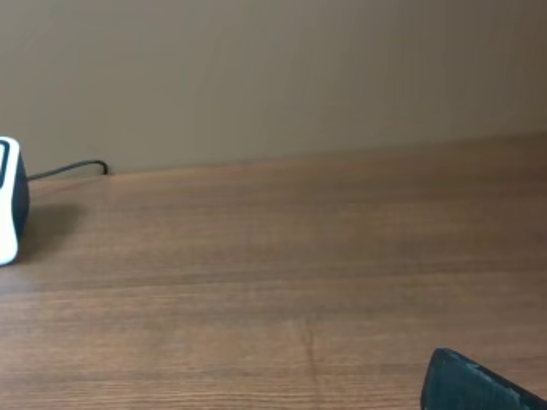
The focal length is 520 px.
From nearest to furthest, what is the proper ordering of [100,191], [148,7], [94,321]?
[94,321]
[148,7]
[100,191]

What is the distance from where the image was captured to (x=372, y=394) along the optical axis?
1.094ft

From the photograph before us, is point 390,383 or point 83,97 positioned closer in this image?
point 390,383

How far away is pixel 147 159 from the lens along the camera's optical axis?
0.625m

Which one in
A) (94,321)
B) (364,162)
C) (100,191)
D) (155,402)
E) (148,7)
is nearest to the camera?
(155,402)

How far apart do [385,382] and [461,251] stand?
170 millimetres

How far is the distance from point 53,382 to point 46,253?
17.1 cm

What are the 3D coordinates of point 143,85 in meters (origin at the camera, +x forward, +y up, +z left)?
(0.579, 0.140, 0.150)

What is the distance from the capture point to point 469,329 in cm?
38.6

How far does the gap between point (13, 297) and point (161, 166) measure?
0.269 meters

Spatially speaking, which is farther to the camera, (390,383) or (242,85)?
(242,85)

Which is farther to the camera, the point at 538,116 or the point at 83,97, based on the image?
the point at 538,116

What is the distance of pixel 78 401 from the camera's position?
0.318 m

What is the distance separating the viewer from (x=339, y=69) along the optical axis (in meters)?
0.608

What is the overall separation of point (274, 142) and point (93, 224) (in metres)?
0.244

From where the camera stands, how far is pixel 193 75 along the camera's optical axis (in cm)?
58.3

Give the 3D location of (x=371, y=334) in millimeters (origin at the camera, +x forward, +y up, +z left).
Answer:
(380, -89, -65)

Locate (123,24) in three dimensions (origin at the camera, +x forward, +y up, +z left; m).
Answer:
(0.542, 0.199, 0.165)

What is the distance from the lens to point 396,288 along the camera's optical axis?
0.426 meters

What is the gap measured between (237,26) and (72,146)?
0.803 feet

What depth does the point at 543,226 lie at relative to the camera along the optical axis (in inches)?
19.83

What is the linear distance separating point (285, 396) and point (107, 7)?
1.413ft

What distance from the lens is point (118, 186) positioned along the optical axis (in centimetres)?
59.3
